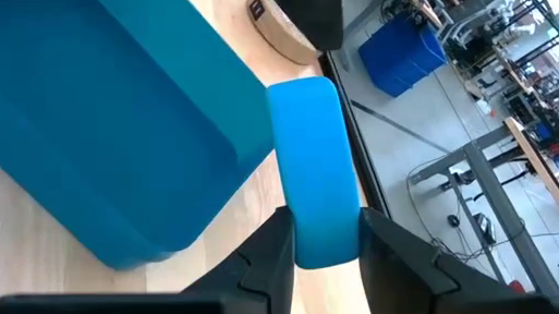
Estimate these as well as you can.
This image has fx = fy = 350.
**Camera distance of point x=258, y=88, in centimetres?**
32.0 cm

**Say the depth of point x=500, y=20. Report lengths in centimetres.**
463.1 cm

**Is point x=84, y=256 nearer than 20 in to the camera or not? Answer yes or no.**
yes

